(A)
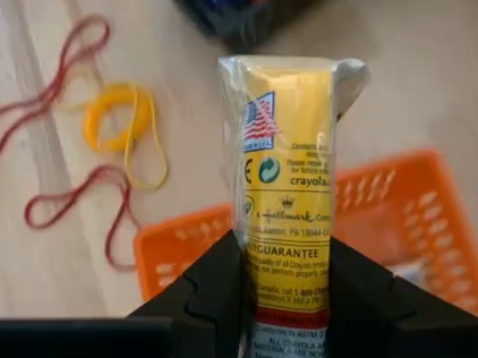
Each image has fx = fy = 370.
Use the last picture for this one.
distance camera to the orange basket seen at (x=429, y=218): 18.2 cm
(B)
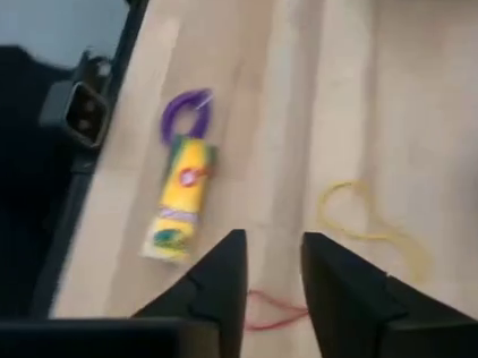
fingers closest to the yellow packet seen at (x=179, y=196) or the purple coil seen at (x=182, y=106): The yellow packet
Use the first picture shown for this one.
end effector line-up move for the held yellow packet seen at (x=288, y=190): Right: 0.0 cm and up: 2.5 cm
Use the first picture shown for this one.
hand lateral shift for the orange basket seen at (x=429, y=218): Right: 8.5 cm
